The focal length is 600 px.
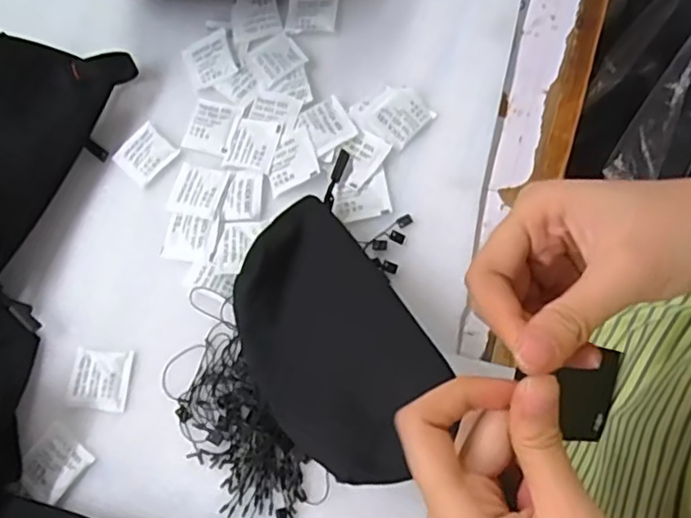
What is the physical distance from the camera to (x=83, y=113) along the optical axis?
1.464 ft

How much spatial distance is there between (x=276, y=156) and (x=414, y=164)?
0.328 feet

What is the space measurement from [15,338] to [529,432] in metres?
0.347

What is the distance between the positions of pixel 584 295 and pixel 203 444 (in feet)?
0.886

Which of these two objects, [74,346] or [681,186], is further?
[74,346]

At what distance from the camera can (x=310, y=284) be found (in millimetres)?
369

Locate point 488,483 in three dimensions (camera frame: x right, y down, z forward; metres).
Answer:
(0.054, 0.084, 0.226)

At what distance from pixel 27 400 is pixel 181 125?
0.741ft

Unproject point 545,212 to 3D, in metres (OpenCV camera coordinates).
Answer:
(0.080, -0.019, 0.243)

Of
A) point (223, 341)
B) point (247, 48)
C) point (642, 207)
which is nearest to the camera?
point (642, 207)

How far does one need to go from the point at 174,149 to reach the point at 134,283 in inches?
4.12

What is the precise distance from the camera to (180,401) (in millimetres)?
403

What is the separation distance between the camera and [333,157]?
1.426 feet

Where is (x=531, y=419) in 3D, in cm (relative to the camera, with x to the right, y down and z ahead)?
(6.8, 5.8, 22.0)

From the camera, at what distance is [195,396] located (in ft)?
1.319

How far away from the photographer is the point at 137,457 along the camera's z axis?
0.397 metres

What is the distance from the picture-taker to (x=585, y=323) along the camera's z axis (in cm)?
22.0

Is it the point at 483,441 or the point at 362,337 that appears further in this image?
the point at 362,337

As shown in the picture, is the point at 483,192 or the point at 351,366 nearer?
the point at 351,366

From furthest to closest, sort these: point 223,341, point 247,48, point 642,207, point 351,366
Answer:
point 247,48, point 223,341, point 351,366, point 642,207

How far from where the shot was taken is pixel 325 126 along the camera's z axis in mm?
440

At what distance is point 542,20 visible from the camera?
0.460 meters
